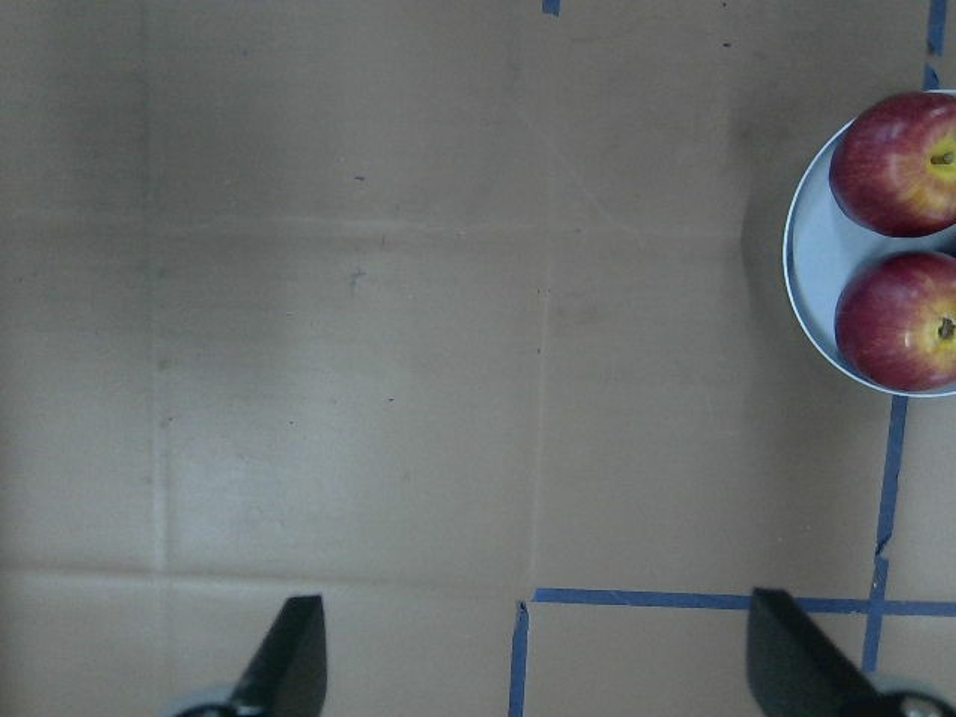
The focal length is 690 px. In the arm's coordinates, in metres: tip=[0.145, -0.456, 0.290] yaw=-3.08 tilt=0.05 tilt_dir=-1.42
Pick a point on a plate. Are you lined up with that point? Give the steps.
Plate: at (828, 247)
Spot straight below the gripper: (506, 426)
Offset right in the image ≈ 0.202 m
Offset up in the image ≈ 0.110 m
Image right, in the arm's axes = (cos(yaw), sin(yaw)) = (cos(-3.08), sin(-3.08)) = (-0.998, -0.062)
Image up, in the arm's axes = (-sin(yaw), cos(yaw)) = (0.062, -0.998)
Move = offset right × image right + offset up × image up = 0.202 × (-0.998, -0.062) + 0.110 × (0.062, -0.998) = (-0.195, -0.122) m
Goal = tip + move = (0.145, -0.456) + (-0.195, -0.122) = (-0.050, -0.578) m
Distance to move = √((-0.195)² + (-0.122)²) = 0.230 m
Lined up (within 0.02 m)? 0.230 ≥ 0.02, so no
